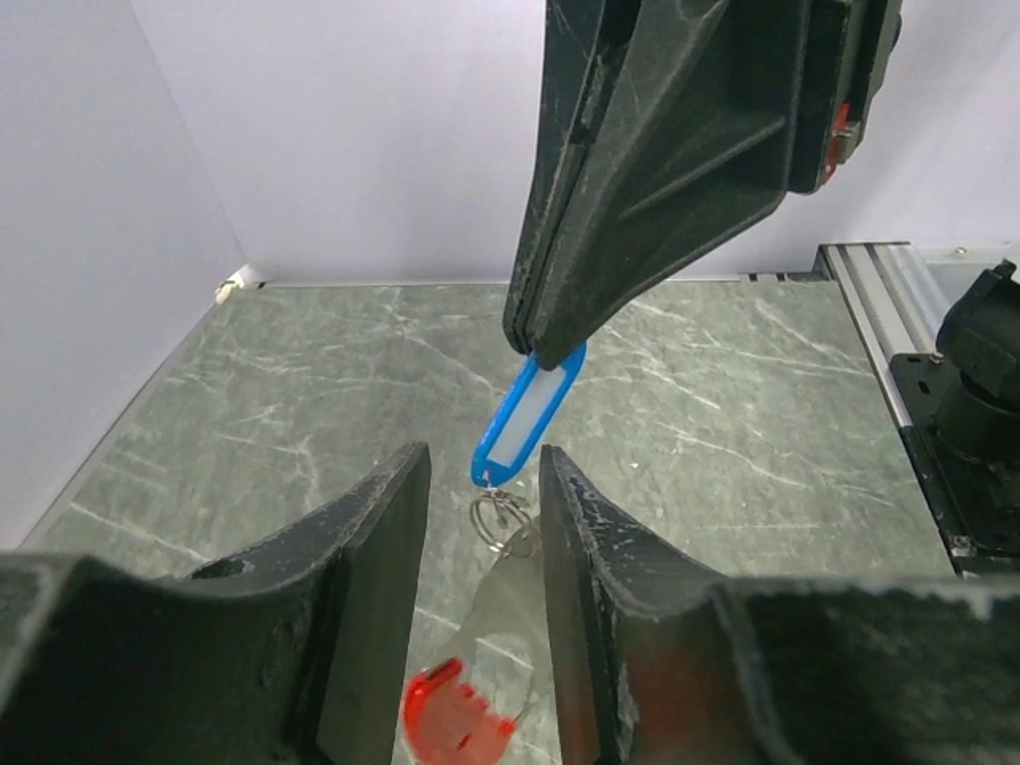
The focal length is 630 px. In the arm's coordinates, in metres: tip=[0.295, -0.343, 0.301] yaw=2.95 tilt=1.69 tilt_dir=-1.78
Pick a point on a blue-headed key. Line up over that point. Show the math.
Blue-headed key: pixel (526, 413)
Going straight down, the gripper lands: below the image
Offset right in the image ≈ 0.004 m
Offset up in the image ≈ 0.013 m
Image right, in the arm's axes = (cos(yaw), sin(yaw)) = (cos(2.95), sin(2.95)) = (-0.982, 0.190)
Image up, in the arm's axes = (-sin(yaw), cos(yaw)) = (-0.190, -0.982)
Move = offset right · image right + offset up · image up = 0.004 · (-0.982, 0.190) + 0.013 · (-0.190, -0.982) = (-0.006, -0.012) m
Target = tip + move = (0.295, -0.343) + (-0.006, -0.012) = (0.289, -0.355) m
Length of the move = √((-0.006)² + (-0.012)²) = 0.013 m
Lined up before the move (within 0.02 m)? 0.013 < 0.02, so yes
